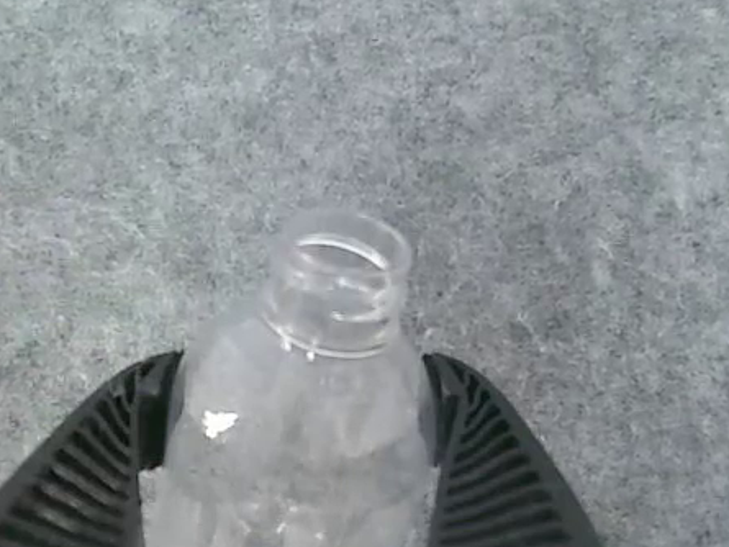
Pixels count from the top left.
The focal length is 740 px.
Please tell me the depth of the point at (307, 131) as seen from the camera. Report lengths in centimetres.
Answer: 23.0cm
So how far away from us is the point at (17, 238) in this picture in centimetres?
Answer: 21.9cm
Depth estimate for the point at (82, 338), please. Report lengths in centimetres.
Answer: 21.1cm
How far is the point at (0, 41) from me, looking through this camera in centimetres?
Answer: 23.9cm
